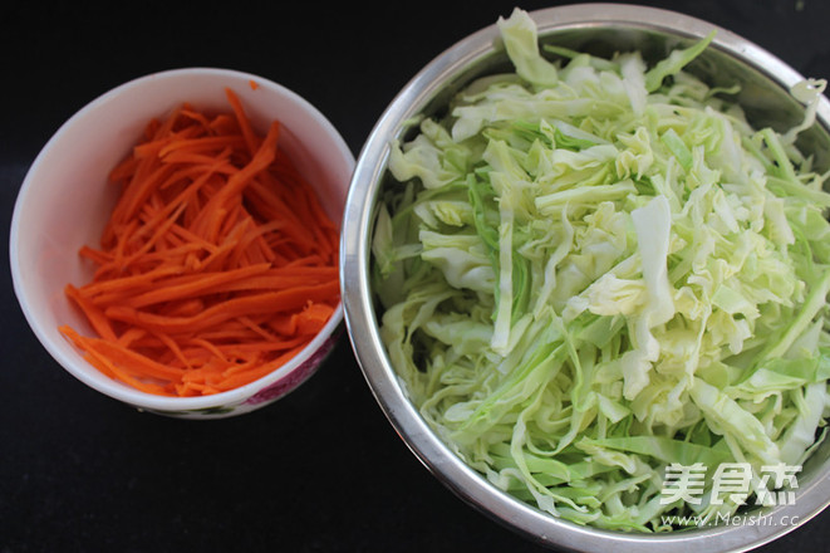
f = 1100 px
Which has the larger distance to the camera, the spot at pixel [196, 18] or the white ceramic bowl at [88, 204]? spot at pixel [196, 18]
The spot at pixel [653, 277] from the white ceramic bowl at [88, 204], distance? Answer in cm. 19.3
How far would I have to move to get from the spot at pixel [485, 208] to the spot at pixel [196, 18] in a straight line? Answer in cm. 16.5
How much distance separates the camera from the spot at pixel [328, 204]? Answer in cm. 38.5
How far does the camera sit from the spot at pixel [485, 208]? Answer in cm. 33.8
